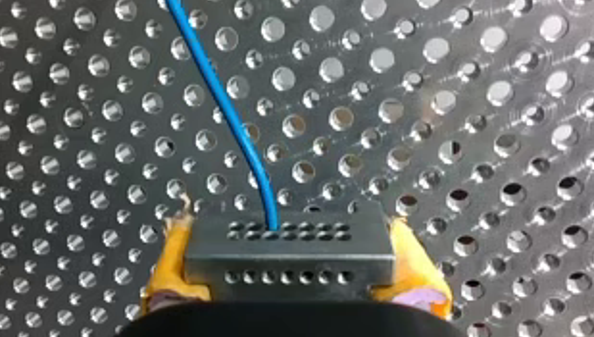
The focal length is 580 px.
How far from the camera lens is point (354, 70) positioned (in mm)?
226

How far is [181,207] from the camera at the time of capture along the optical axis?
262 mm

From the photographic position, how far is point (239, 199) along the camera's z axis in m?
0.256

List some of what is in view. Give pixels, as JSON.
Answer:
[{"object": "cable", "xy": [210, 77]}, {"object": "connector", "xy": [289, 255]}]

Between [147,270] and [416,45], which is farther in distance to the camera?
[147,270]

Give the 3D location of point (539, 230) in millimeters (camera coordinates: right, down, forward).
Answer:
(95, 24, 231)

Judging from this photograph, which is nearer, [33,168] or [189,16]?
[189,16]

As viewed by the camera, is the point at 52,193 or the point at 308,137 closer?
the point at 308,137

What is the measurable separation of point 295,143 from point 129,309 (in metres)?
0.123

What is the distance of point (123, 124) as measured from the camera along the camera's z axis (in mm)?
255

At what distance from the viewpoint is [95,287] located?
0.286 metres

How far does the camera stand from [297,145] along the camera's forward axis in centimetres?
24.1

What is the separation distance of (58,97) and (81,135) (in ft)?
0.065

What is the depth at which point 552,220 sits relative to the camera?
22.8cm

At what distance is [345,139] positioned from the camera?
9.27 inches

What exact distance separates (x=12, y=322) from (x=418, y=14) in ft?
0.839

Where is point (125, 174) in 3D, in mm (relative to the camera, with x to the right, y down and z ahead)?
(-78, 3, 262)

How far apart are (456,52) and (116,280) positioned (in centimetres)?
18.8
